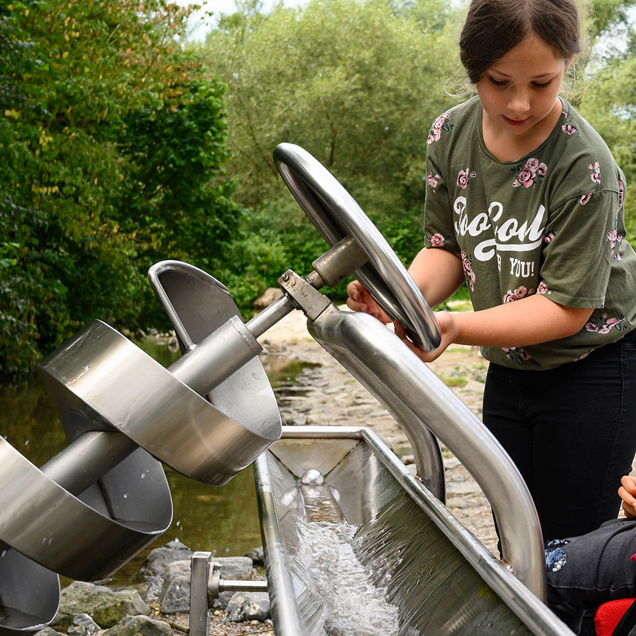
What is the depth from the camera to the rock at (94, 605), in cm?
307.8
